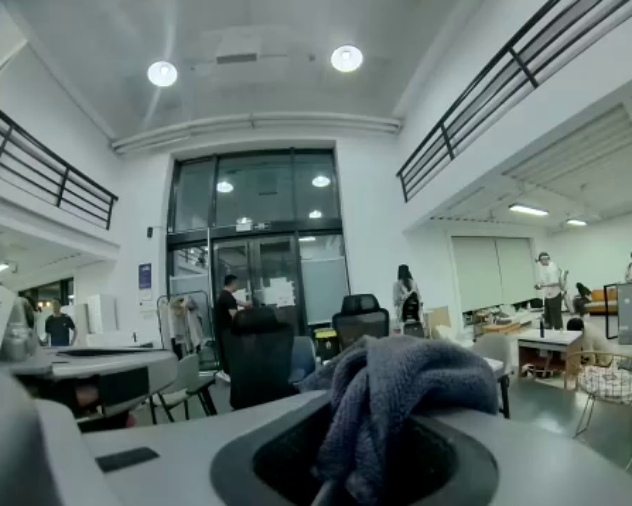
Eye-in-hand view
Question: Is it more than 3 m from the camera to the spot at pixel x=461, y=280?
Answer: Yes

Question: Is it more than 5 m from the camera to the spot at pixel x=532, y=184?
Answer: No

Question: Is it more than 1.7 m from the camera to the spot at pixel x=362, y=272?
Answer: Yes

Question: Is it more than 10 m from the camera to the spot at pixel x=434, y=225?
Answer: No

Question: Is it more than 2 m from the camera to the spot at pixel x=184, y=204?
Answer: Yes

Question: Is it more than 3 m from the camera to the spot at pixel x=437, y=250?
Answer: Yes

